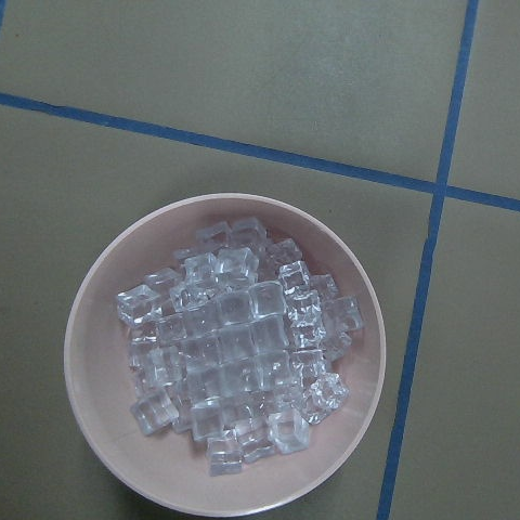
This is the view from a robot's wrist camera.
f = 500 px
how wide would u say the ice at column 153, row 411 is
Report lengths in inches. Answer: About 1.0in across.
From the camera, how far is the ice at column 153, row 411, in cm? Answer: About 35.9cm from the camera.
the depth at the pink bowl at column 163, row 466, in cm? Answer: Depth: 34.0cm.
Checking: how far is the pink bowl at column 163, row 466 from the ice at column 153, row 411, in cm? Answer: Approximately 3.9cm.
